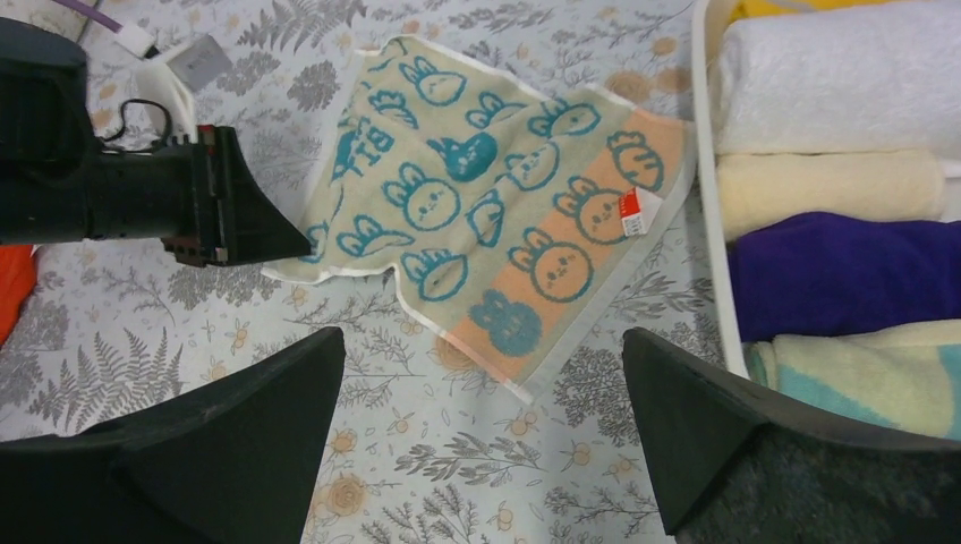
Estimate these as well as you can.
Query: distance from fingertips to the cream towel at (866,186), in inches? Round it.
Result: ~12 inches
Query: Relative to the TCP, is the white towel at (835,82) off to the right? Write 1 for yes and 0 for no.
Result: 1
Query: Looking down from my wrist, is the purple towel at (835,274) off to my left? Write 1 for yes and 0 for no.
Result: 0
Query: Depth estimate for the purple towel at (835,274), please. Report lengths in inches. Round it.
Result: ~11 inches
